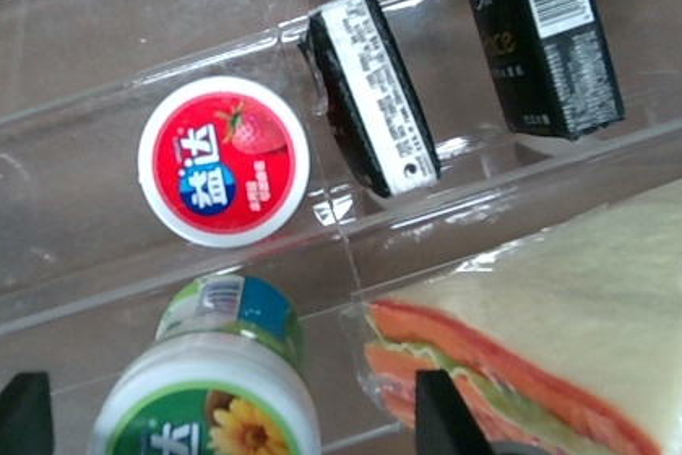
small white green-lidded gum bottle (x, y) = (205, 441)
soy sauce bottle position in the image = No soy sauce bottle in view.
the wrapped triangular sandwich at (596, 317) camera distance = 0.157 metres.
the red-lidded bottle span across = 0.054 metres.
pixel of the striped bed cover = Not in frame.
